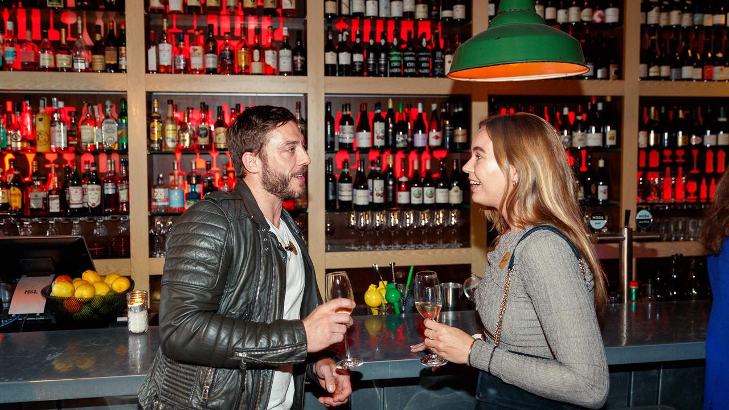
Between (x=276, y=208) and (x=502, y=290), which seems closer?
(x=502, y=290)

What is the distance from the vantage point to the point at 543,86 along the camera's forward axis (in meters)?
3.79

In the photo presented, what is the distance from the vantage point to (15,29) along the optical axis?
3578mm

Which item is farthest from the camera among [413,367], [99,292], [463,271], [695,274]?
[463,271]

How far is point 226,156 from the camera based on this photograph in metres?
3.85

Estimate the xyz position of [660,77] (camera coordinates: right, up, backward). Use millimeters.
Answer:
(2072, 895, -4043)

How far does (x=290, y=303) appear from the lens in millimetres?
1628

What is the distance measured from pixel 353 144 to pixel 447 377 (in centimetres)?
216

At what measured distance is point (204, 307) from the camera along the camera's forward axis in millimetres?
1350

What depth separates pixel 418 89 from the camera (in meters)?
3.68

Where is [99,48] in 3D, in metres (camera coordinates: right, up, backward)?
(-1.64, 0.97, -3.58)

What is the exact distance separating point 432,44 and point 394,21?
1.01ft

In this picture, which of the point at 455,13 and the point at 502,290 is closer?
the point at 502,290

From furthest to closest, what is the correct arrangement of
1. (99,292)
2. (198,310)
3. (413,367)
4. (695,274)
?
(695,274) > (99,292) > (413,367) > (198,310)

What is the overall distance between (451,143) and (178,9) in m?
1.93

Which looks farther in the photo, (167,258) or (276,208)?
(276,208)

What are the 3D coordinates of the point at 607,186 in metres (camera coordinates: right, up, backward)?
(1.73, 0.13, -4.11)

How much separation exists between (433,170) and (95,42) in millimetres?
2363

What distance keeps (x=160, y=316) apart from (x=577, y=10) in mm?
3558

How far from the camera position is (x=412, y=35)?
3.98 meters

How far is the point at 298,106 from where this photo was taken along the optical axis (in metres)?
3.73

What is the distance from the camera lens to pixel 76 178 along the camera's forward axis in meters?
3.71

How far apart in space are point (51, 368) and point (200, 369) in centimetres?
54
